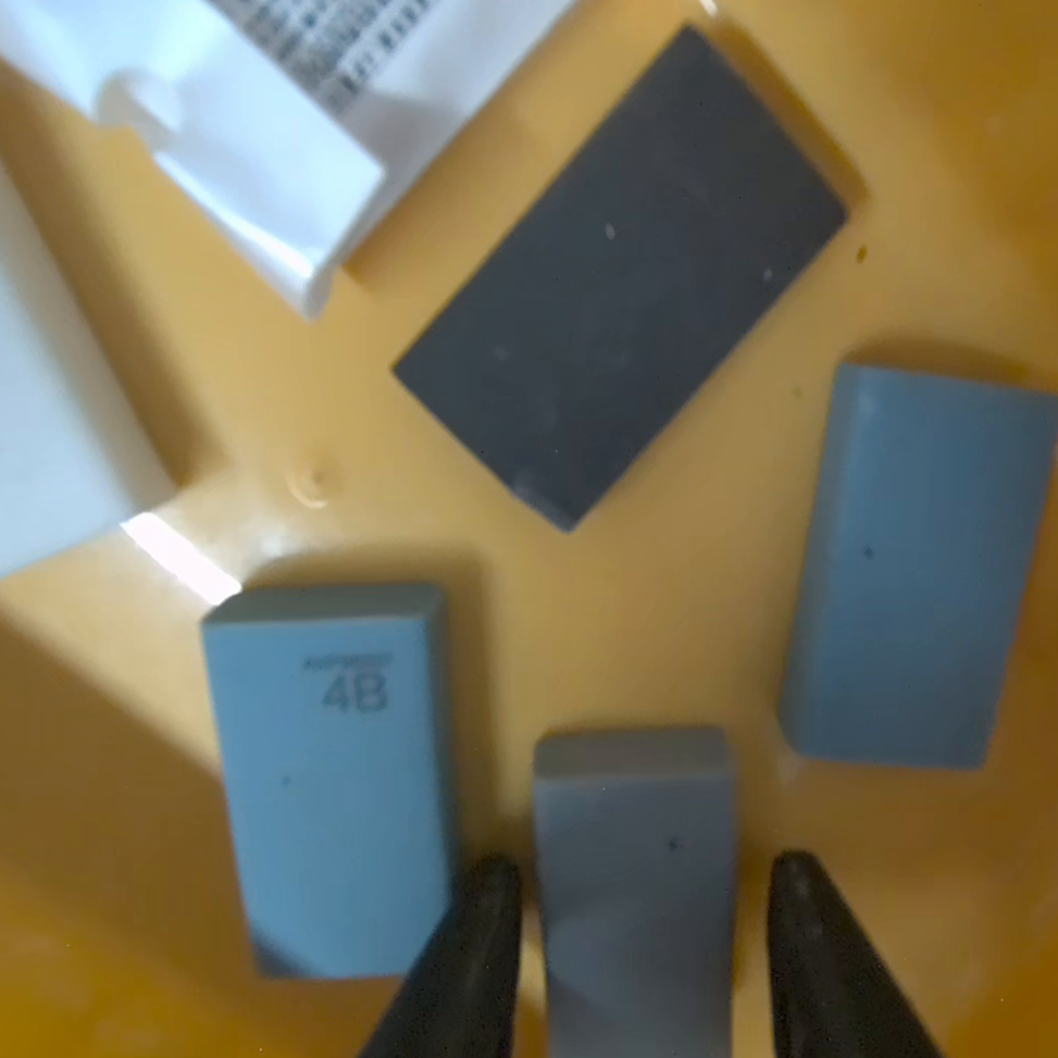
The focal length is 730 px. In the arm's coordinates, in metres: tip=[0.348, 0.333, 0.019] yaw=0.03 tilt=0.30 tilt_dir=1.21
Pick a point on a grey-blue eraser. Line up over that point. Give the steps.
Grey-blue eraser: at (633, 913)
Where the gripper would land: (629, 904)
Offset right in the picture ~ 0.000 m
Offset up in the picture ~ 0.004 m
Picture right, in the arm's axes = (cos(yaw), sin(yaw)) = (cos(0.03), sin(0.03)) = (1.000, 0.030)
Picture up, in the arm's axes = (-sin(yaw), cos(yaw)) = (-0.030, 1.000)
Move = offset right * picture right + offset up * picture up = 0.000 * (1.000, 0.030) + 0.004 * (-0.030, 1.000) = (0.000, 0.004) m
Target = tip + move = (0.348, 0.333) + (0.000, 0.004) = (0.348, 0.337) m
Distance to move = sqrt(0.000**2 + 0.004**2) = 0.004 m
Lined up already (within 0.02 m)? 0.004 < 0.02, so yes
